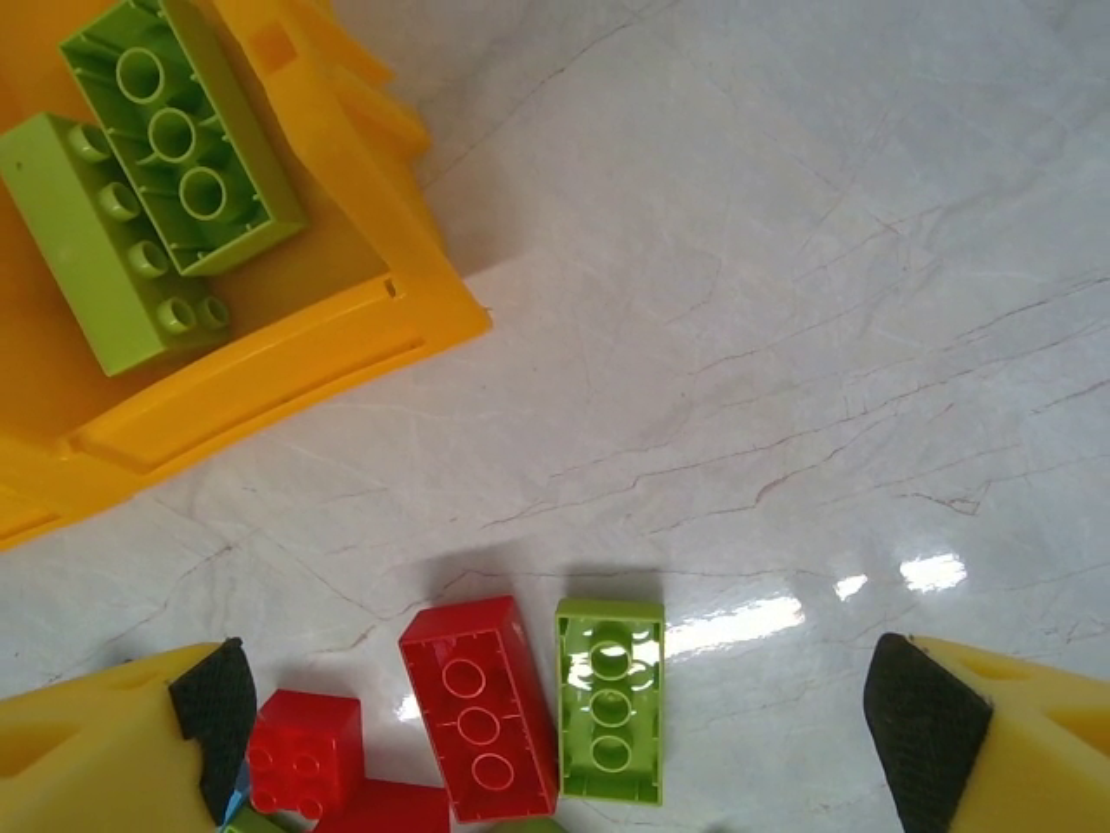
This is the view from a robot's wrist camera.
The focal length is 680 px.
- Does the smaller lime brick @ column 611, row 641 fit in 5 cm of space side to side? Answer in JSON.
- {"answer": true}
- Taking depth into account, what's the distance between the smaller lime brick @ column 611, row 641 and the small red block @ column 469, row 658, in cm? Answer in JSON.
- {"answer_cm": 4.2}
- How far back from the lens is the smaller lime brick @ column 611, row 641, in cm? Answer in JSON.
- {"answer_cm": 19.8}
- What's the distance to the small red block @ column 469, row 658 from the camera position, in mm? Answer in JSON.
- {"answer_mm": 197}
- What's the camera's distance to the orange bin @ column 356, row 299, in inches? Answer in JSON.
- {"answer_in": 6.1}
